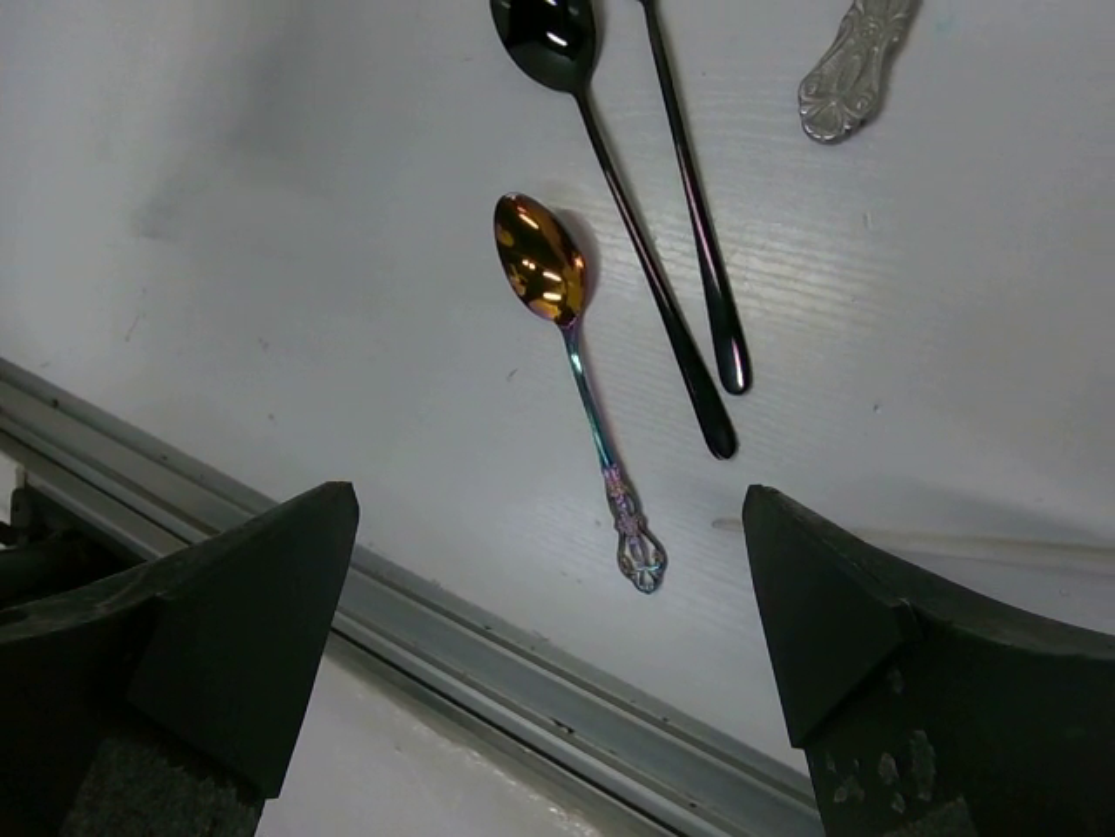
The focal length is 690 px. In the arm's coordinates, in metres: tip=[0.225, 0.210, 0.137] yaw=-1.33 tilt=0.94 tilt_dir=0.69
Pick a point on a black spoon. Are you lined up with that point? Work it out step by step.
Black spoon: at (554, 35)
Spot straight below the gripper: (722, 450)
Error right in the image ≈ -0.060 m
Error up in the image ≈ 0.154 m
Image right, in the arm's axes = (cos(yaw), sin(yaw)) = (cos(-1.33), sin(-1.33)) = (0.238, -0.971)
Image up, in the arm's axes = (-sin(yaw), cos(yaw)) = (0.971, 0.238)
Move = error right · image right + error up · image up = -0.060 · (0.238, -0.971) + 0.154 · (0.971, 0.238) = (0.135, 0.095) m
Goal = tip + move = (0.225, 0.210) + (0.135, 0.095) = (0.360, 0.305) m
Length of the move = √(0.135² + 0.095²) = 0.165 m
Lined up (within 0.02 m)? 0.165 ≥ 0.02, so no
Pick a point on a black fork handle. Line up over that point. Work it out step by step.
Black fork handle: at (697, 227)
Spot straight below the gripper: (722, 450)
Error right in the image ≈ -0.009 m
Error up in the image ≈ 0.080 m
Image right, in the arm's axes = (cos(yaw), sin(yaw)) = (cos(-1.33), sin(-1.33)) = (0.238, -0.971)
Image up, in the arm's axes = (-sin(yaw), cos(yaw)) = (0.971, 0.238)
Move = error right · image right + error up · image up = -0.009 · (0.238, -0.971) + 0.080 · (0.971, 0.238) = (0.076, 0.028) m
Goal = tip + move = (0.225, 0.210) + (0.076, 0.028) = (0.301, 0.238) m
Length of the move = √(0.076² + 0.028²) = 0.081 m
Lined up before moving (within 0.02 m)? 0.081 ≥ 0.02, so no
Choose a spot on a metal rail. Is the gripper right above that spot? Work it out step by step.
Metal rail: at (453, 646)
Spot straight below the gripper: (722, 450)
Error right in the image ≈ -0.139 m
Error up in the image ≈ -0.107 m
Image right, in the arm's axes = (cos(yaw), sin(yaw)) = (cos(-1.33), sin(-1.33)) = (0.238, -0.971)
Image up, in the arm's axes = (-sin(yaw), cos(yaw)) = (0.971, 0.238)
Move = error right · image right + error up · image up = -0.139 · (0.238, -0.971) + (-0.107) · (0.971, 0.238) = (-0.137, 0.110) m
Goal = tip + move = (0.225, 0.210) + (-0.137, 0.110) = (0.088, 0.320) m
Length of the move = √((-0.137)² + 0.110²) = 0.176 m
Lined up (within 0.02 m)? 0.176 ≥ 0.02, so no
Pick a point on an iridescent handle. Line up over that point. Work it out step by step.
Iridescent handle: at (591, 400)
Spot straight below the gripper: (722, 450)
Error right in the image ≈ -0.053 m
Error up in the image ≈ 0.017 m
Image right, in the arm's axes = (cos(yaw), sin(yaw)) = (cos(-1.33), sin(-1.33)) = (0.238, -0.971)
Image up, in the arm's axes = (-sin(yaw), cos(yaw)) = (0.971, 0.238)
Move = error right · image right + error up · image up = -0.053 · (0.238, -0.971) + 0.017 · (0.971, 0.238) = (0.004, 0.056) m
Goal = tip + move = (0.225, 0.210) + (0.004, 0.056) = (0.229, 0.266) m
Length of the move = √(0.004² + 0.056²) = 0.056 m
Lined up before moving (within 0.02 m)? 0.056 ≥ 0.02, so no
